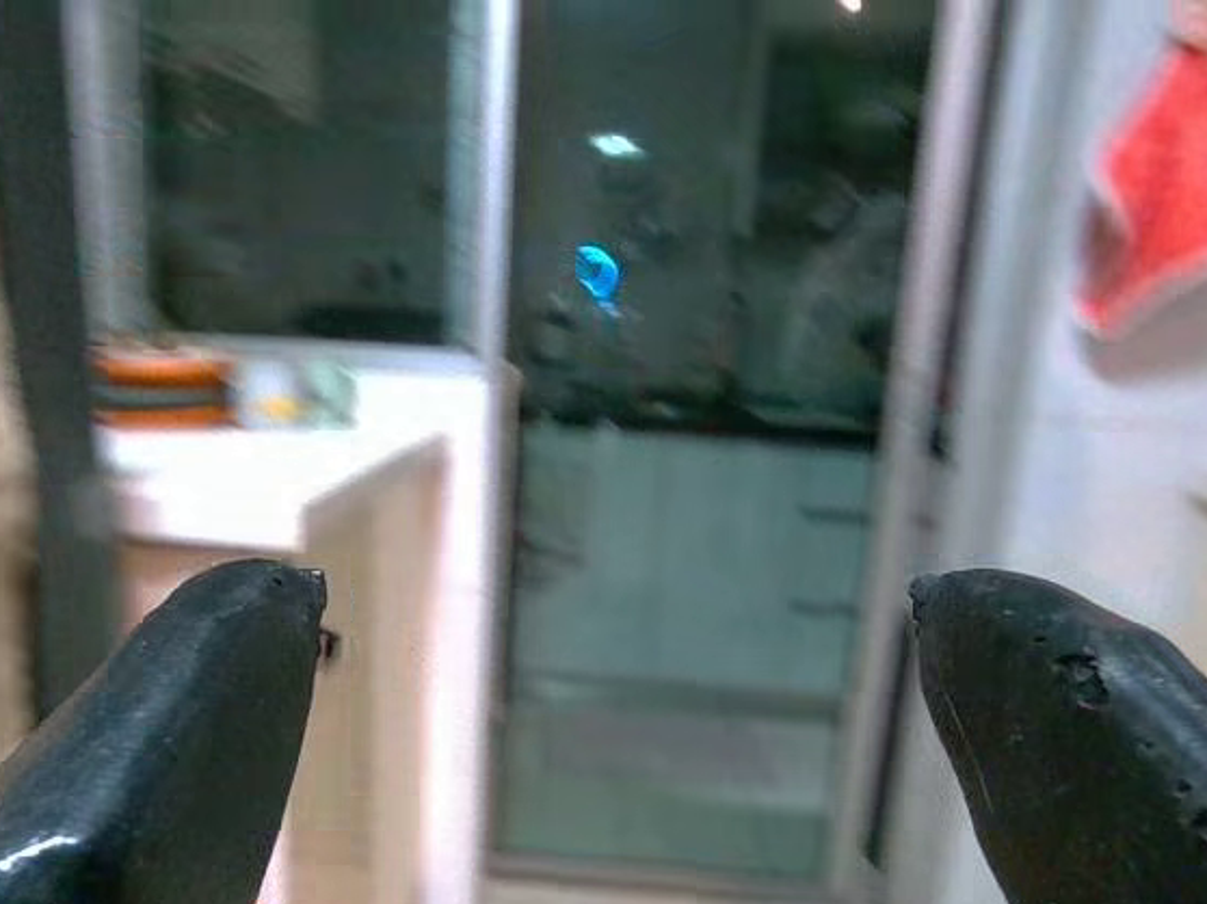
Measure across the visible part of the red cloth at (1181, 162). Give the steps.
Actual size ~ 25.4 cm
Edges: (1161, 300), (1198, 50)
Size in the image = sqrt((1198 - 1161)**2 + (300 - 50)**2) = 253 px
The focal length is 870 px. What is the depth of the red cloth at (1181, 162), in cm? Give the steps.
Distance from the camera = focal length * actual size / size in the image = 870 * 25.4 / 253 = 87.3 cm
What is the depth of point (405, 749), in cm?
105.3
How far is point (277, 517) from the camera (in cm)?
63.1
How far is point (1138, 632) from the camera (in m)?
0.076
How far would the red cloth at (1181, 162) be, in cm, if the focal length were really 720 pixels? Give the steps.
Distance from the camera = focal length * actual size / size in the image = 720 * 25.4 / 253 = 72.3 cm
